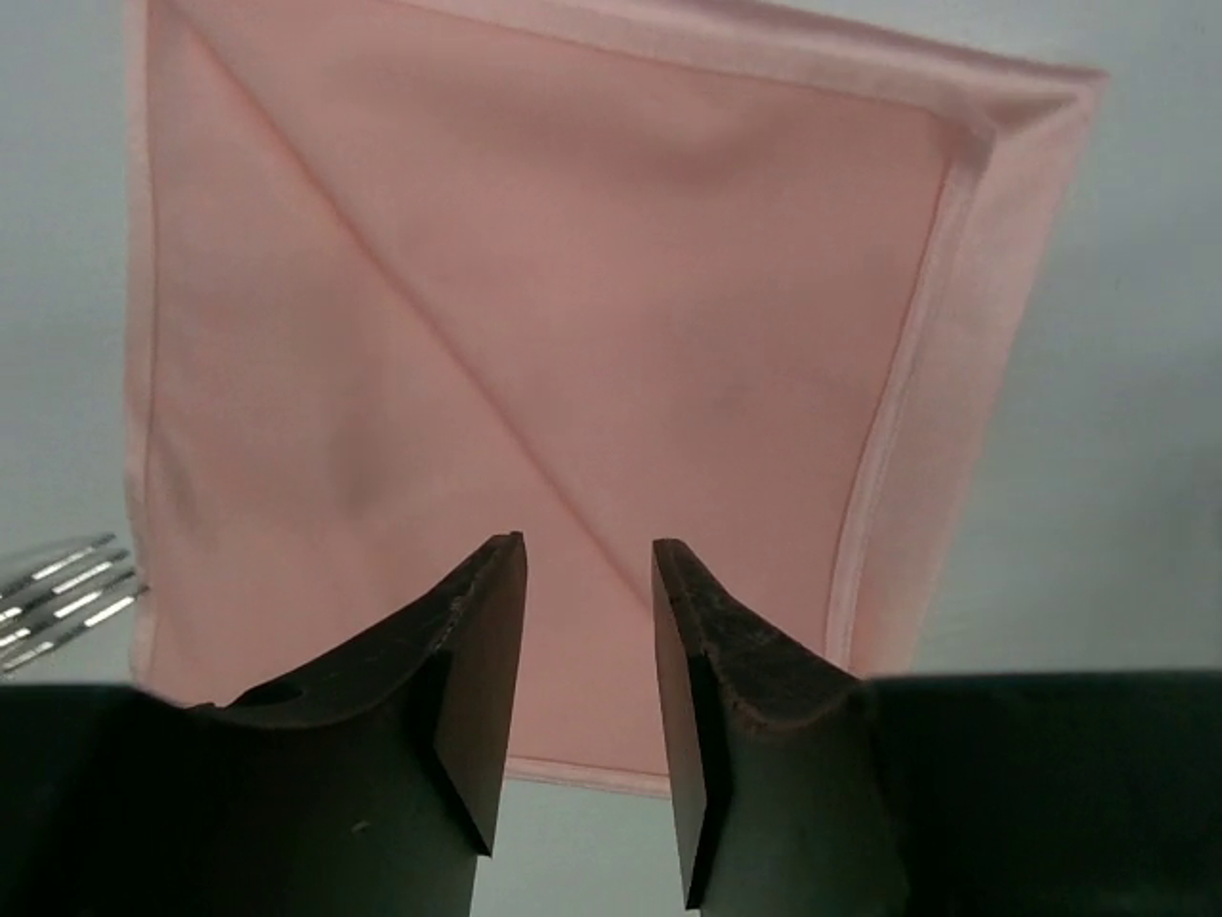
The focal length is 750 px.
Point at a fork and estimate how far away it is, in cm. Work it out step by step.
Location: (65, 587)
Endpoints: (29, 551), (77, 637)
Size in pixels = √((77 - 29)² + (637 - 551)²) = 98 px
Actual size ≈ 3.1 cm
Distance from the camera = focal length × actual size / size in pixels = 750 × 3.1 / 98 = 23.7 cm
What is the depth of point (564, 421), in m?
0.221
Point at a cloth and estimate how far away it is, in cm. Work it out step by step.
Location: (600, 277)
Endpoints: (128, 392), (993, 396)
Size in pixels = √((993 - 128)² + (396 - 392)²) = 865 px
Actual size ≈ 25.5 cm
Distance from the camera = focal length × actual size / size in pixels = 750 × 25.5 / 865 = 22.1 cm
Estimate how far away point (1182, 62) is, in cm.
19.9
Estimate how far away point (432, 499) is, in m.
0.227
